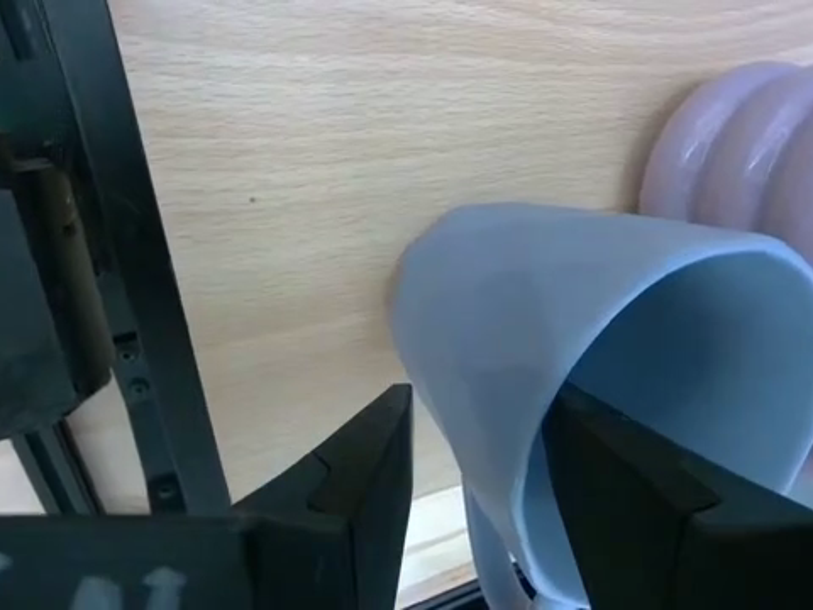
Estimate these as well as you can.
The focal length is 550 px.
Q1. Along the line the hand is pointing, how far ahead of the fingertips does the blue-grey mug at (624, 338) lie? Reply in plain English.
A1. 5.5 centimetres ahead.

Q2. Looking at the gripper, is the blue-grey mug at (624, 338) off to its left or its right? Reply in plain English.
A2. right

